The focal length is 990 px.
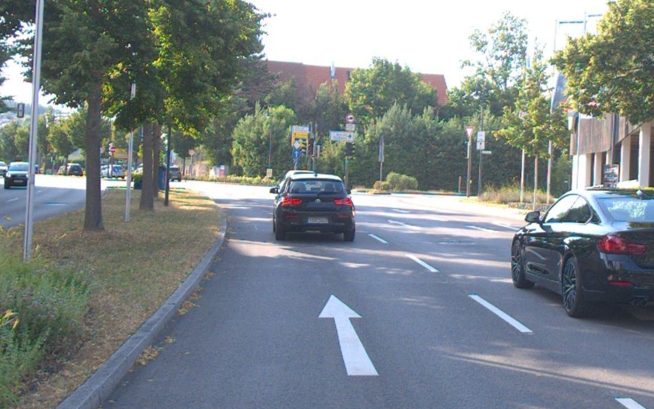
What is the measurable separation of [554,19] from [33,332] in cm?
3780

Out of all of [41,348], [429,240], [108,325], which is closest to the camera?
[41,348]

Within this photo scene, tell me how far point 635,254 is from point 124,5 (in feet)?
36.5

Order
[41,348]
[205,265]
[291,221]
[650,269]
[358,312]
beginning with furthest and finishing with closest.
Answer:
[291,221] → [205,265] → [358,312] → [650,269] → [41,348]

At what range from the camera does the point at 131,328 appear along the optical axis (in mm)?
8903

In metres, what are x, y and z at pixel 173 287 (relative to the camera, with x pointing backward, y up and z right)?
(-12.09, -0.95, -1.85)

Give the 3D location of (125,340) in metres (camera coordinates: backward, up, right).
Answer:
(-8.36, -1.08, -1.68)

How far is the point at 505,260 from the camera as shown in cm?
1792

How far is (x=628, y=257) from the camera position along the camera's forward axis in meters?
9.74

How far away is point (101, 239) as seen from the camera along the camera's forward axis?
1853 cm

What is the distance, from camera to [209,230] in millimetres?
22451

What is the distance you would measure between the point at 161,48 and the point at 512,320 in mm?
13108

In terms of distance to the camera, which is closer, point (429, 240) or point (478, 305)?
point (478, 305)

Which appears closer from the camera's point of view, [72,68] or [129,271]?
[129,271]

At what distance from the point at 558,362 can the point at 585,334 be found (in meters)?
1.61

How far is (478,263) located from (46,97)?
26.1 feet

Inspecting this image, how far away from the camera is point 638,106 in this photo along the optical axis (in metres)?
22.9

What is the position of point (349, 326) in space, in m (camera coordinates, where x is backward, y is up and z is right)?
(-9.93, -1.17, 0.23)

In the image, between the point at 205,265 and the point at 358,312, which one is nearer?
the point at 358,312

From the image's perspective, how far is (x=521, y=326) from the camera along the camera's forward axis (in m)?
9.99

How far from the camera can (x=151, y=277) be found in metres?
12.9

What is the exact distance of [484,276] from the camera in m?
15.1

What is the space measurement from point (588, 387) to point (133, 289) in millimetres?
6023
